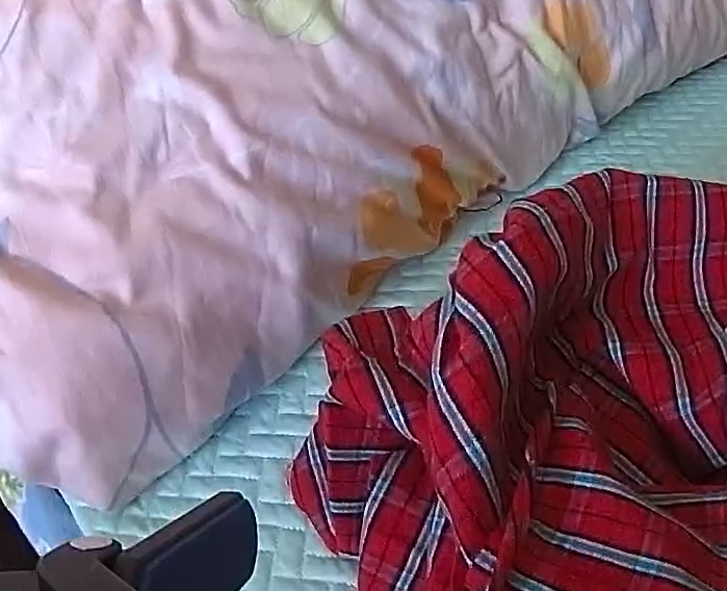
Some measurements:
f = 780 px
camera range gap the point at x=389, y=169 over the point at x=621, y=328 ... 5.0in
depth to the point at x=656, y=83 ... 24.6in
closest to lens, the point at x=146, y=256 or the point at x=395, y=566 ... the point at x=395, y=566
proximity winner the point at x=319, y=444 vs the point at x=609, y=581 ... the point at x=609, y=581
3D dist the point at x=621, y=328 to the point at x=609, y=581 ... 4.9in
